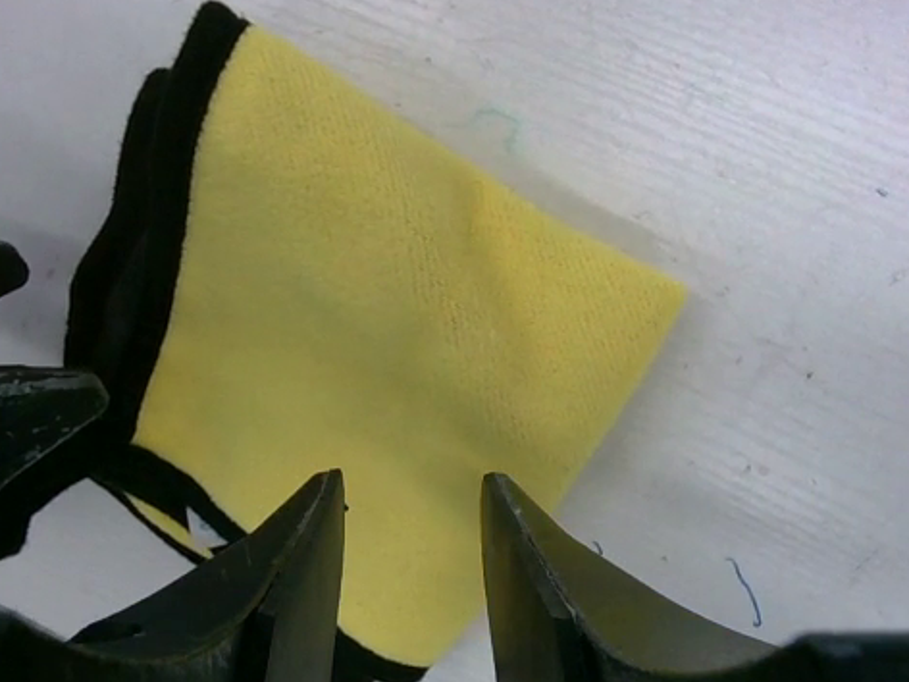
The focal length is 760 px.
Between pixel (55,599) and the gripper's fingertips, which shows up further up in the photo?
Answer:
the gripper's fingertips
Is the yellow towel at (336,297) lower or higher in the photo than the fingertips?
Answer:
higher
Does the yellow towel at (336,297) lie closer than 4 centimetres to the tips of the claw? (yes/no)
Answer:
no
